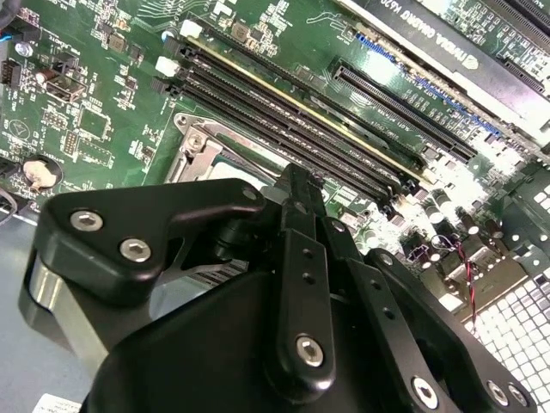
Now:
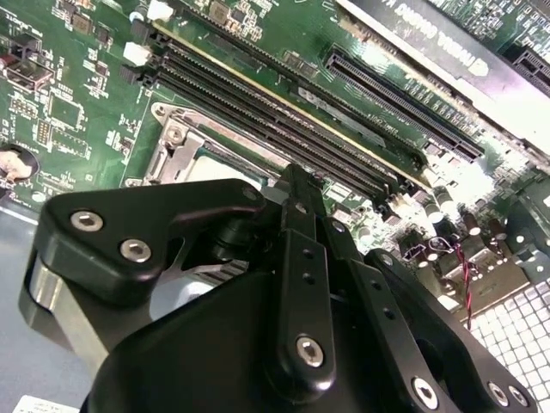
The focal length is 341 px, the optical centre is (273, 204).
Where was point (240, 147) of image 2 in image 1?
[254, 154]
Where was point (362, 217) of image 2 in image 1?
[367, 220]
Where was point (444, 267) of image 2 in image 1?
[447, 268]
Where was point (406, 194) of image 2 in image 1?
[409, 195]
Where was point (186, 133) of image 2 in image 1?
[205, 141]
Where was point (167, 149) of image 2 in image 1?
[186, 157]
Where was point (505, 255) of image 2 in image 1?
[503, 253]
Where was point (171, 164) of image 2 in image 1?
[190, 171]
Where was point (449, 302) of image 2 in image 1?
[452, 302]
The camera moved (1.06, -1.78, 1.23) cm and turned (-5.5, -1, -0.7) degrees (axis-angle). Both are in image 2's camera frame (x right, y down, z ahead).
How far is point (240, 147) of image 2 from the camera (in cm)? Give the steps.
Match in image 1: (254, 154)
Lens distortion: small
With the camera's turn undone = (254, 154) rotated by (5.5, 1, 0.7) degrees = (260, 120)
Shift in y = 120 − 147 = -27 px
Pixels from centre = 120 − 204 = -84 px
Depth = (focal length × move down − pixels from centre × move ahead) ÷ shift = (341 × (-1.78) − (-84) × 1.23) ÷ (-27) = (-606.98 − (-103.32)) ÷ (-27) = -503.66 ÷ (-27) = 18.7 cm
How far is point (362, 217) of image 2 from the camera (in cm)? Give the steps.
Match in image 1: (367, 220)
Lens distortion: small
With the camera's turn undone = (367, 220) rotated by (5.5, 1, 0.7) degrees = (373, 188)
Shift in y = 188 − 217 = -29 px
Pixels from centre = 188 − 204 = -16 px
Depth = (focal length × move down − pixels from centre × move ahead) ÷ shift = (341 × (-1.78) − (-16) × 1.23) ÷ (-29) = (-606.98 − (-19.68)) ÷ (-29) = -587.3 ÷ (-29) = 20.3 cm
